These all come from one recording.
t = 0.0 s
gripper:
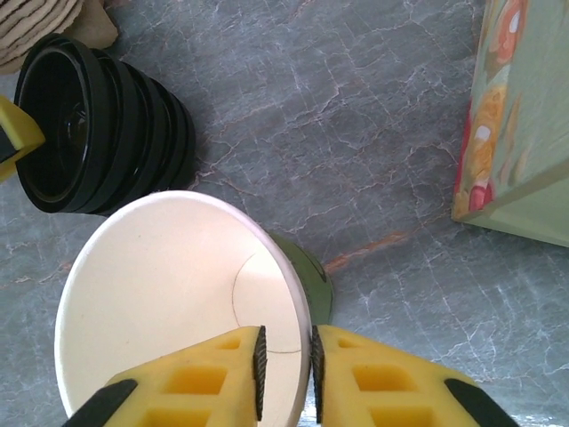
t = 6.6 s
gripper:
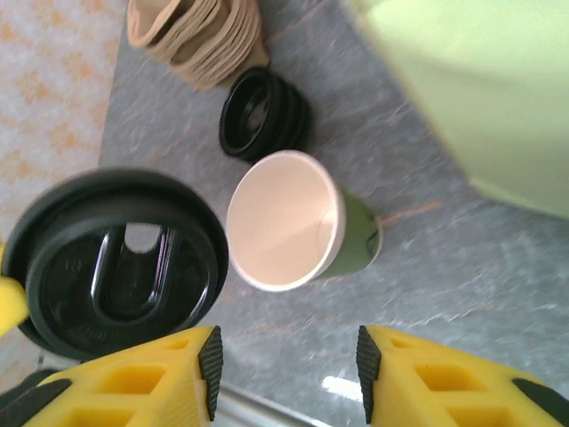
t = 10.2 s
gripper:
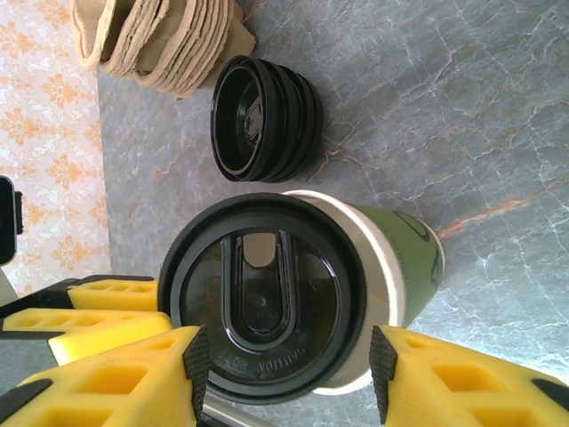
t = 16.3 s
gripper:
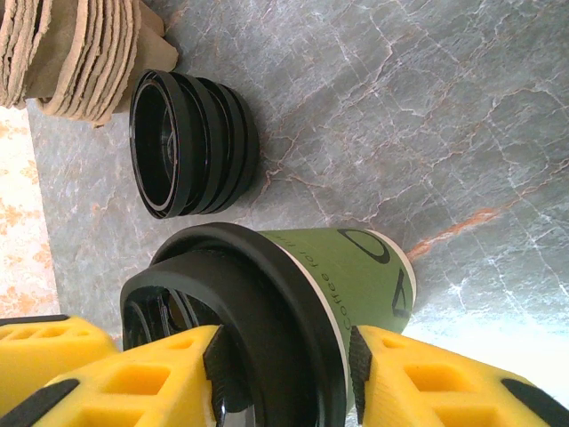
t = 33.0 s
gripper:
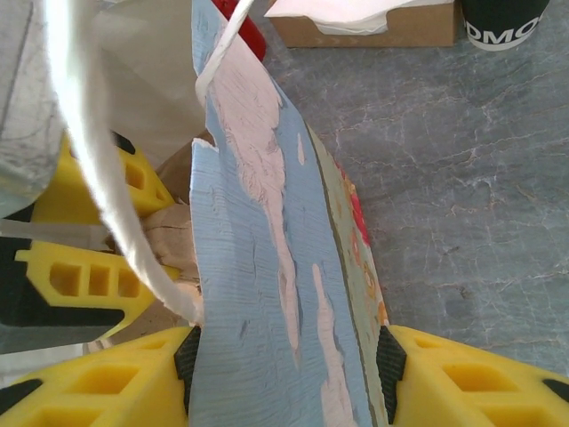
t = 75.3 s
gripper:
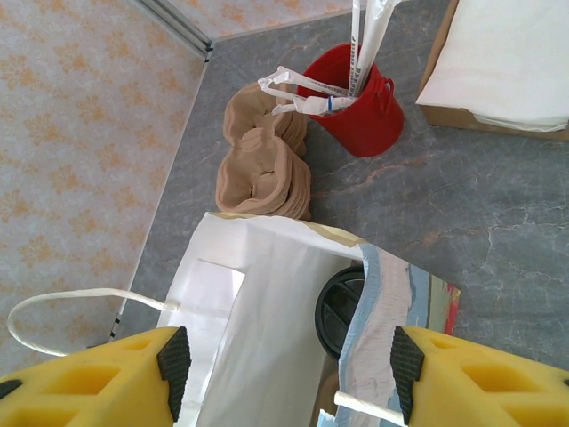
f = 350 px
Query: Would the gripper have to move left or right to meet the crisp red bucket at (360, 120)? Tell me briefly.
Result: Right, no doubt.
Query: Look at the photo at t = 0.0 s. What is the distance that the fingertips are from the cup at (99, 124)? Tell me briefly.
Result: Approximately 0.14 metres.
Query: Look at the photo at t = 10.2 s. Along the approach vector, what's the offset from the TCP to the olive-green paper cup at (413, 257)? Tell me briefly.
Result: Something like 0.07 metres.
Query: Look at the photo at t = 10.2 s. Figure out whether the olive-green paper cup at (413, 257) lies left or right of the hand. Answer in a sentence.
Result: That's right.
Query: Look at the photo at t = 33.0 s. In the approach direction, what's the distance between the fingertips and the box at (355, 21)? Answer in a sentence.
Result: It's 0.34 metres.
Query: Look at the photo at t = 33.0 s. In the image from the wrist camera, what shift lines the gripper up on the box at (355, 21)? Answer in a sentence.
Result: Move 0.07 metres right and 0.09 metres up.
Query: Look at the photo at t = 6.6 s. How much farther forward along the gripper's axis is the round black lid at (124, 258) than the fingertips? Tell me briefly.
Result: 0.05 metres more.
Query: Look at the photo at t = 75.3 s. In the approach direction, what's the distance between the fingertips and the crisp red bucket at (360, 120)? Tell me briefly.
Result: Roughly 0.33 metres.
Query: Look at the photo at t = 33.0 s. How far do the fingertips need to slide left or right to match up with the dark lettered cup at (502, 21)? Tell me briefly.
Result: Looks like 0.19 metres right.
